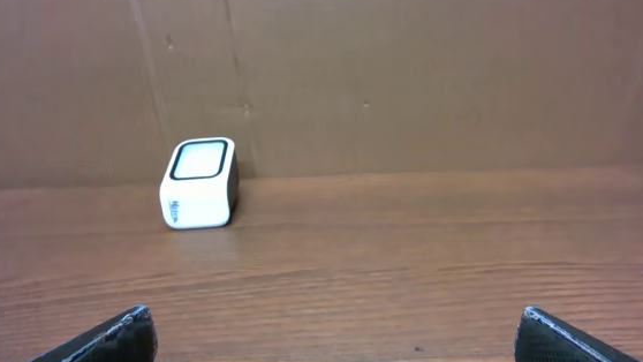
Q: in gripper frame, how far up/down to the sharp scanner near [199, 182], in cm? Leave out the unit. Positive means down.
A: 12.4
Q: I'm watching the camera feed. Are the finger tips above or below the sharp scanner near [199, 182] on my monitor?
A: below
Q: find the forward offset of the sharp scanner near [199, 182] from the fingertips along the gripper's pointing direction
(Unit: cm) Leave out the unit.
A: 37.8
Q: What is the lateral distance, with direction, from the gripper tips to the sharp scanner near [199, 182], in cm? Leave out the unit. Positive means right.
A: -17.8
